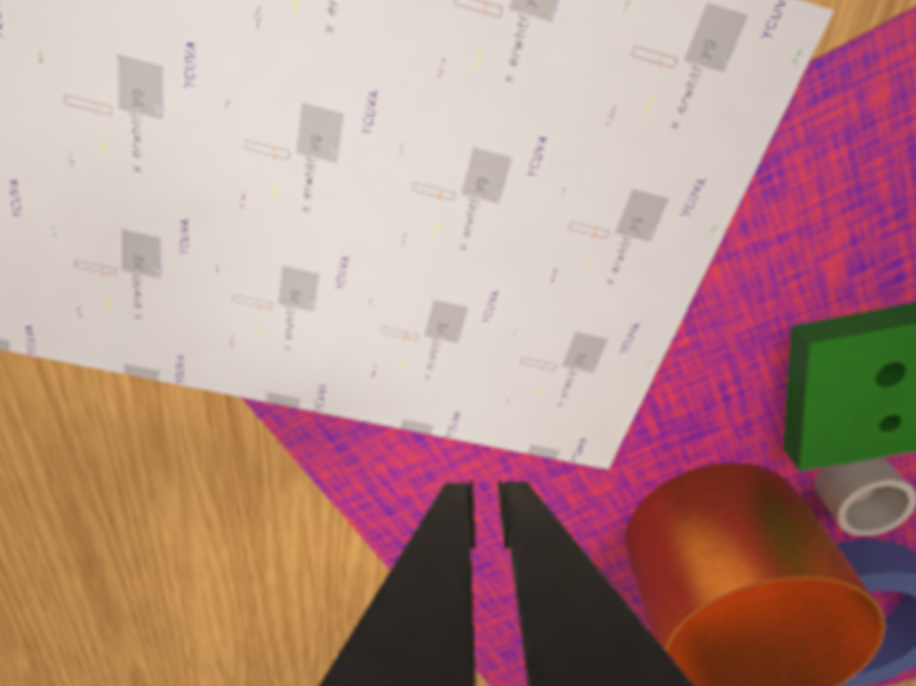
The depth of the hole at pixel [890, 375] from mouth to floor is 0.011 meters.
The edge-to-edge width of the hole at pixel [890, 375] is 0.013 meters.
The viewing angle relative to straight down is 28°.
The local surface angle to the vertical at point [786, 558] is 0°.
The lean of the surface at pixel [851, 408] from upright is 90°.
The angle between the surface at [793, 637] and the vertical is 0°.
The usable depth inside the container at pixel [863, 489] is 0.020 meters.
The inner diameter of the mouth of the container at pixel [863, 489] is 0.029 meters.
